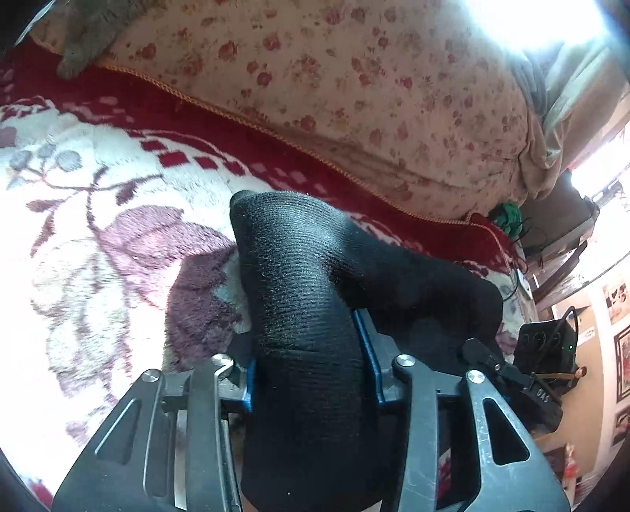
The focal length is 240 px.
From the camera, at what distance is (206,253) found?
15.2cm

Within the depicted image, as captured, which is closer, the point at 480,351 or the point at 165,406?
the point at 165,406

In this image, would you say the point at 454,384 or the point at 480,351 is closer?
the point at 454,384

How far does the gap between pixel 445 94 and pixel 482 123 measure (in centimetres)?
14.8

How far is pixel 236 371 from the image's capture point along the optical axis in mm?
82

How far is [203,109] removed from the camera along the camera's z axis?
0.25 meters

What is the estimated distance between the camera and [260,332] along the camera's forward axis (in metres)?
0.09

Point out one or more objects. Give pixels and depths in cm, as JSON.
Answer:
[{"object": "floral quilt", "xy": [354, 91], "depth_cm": 30.5}, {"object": "black knit pants", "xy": [311, 315], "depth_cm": 9.4}]

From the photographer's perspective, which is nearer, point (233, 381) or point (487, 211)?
point (233, 381)

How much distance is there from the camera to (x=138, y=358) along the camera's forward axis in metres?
0.09

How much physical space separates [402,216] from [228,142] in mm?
348

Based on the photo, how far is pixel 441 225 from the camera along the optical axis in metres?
0.50

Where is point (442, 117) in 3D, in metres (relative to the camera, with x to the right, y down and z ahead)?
(0.279, -0.299, 0.397)

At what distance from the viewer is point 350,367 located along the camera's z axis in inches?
3.40

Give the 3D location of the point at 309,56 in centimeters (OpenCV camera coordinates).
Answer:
(-0.3, -28.7, 25.8)

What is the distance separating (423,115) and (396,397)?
1.581 feet

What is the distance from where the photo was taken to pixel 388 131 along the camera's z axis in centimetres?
35.4

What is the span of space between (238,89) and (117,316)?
0.30 metres
